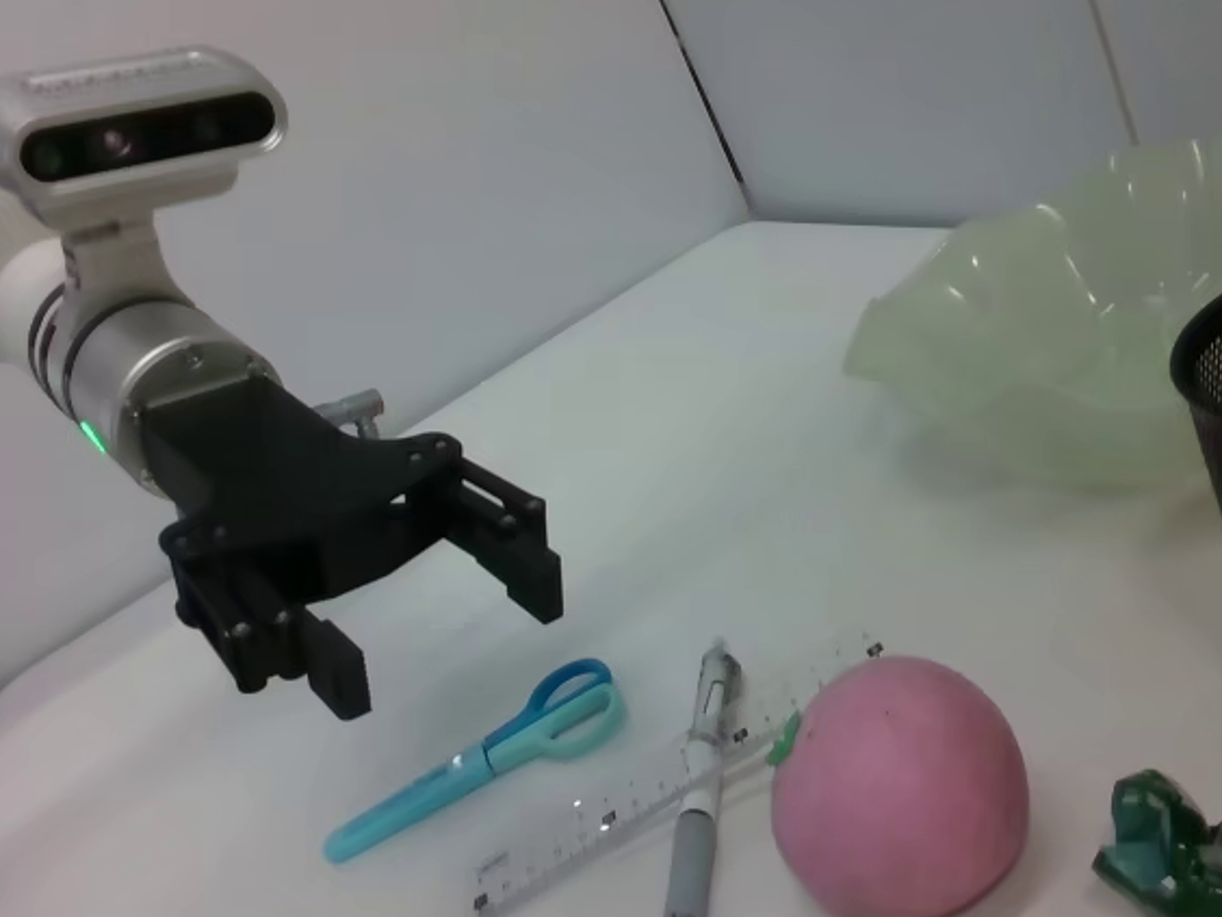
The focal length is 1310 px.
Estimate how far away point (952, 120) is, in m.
0.721
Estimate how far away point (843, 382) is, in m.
0.645
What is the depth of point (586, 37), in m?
0.900
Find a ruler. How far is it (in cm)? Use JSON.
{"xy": [599, 820], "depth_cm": 42.4}
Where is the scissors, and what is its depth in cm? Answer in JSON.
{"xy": [549, 714], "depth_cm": 48.6}
